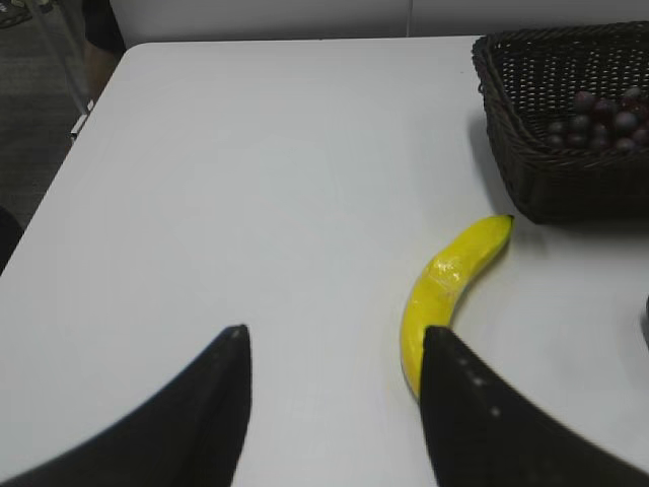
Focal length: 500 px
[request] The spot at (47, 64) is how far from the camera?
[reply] I'd estimate 189.8 centimetres.
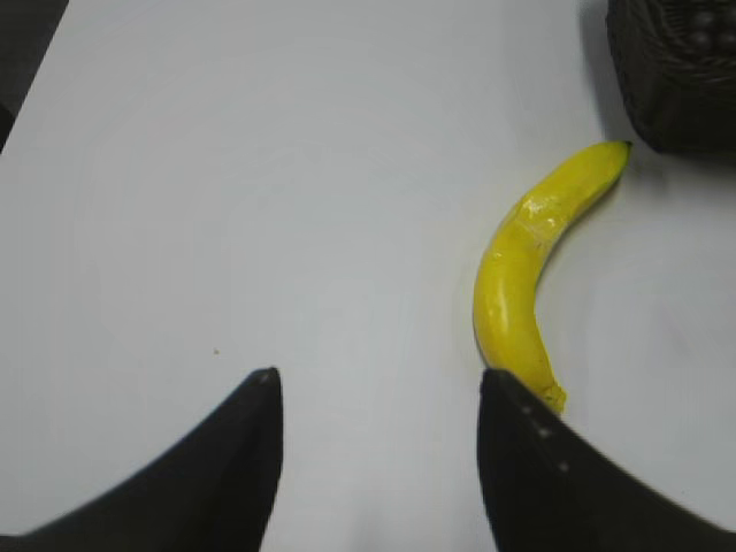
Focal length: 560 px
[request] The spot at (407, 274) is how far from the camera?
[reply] I'd estimate 35.7 centimetres.
